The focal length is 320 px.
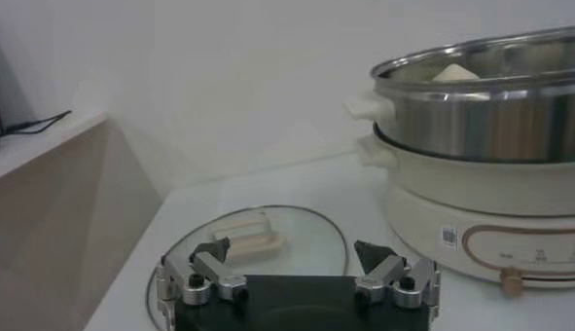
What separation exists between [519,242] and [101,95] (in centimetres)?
73.9

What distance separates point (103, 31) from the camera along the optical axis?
615 millimetres

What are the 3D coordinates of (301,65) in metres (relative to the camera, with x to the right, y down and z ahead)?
(0.027, -0.202, 0.652)

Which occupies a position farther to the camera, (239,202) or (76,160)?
(76,160)

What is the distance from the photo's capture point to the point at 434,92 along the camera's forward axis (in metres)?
0.294

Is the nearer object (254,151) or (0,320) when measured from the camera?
(254,151)

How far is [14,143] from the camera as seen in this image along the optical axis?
520mm

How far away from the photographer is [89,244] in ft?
2.597

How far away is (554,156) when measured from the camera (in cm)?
25.9

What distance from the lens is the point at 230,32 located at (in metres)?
0.623

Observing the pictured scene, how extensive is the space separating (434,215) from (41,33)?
761 mm

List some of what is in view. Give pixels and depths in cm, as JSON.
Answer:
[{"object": "cover", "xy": [251, 241], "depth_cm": 43.3}]

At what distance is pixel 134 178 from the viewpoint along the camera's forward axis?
73.3 centimetres

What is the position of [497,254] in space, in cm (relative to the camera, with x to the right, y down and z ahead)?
(20.7, 8.7, 31.6)

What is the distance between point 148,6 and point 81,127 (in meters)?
0.261

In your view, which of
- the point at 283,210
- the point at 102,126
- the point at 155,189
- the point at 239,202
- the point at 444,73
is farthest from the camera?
the point at 155,189

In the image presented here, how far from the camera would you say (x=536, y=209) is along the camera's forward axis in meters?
0.286

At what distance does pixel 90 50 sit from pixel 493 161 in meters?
0.706
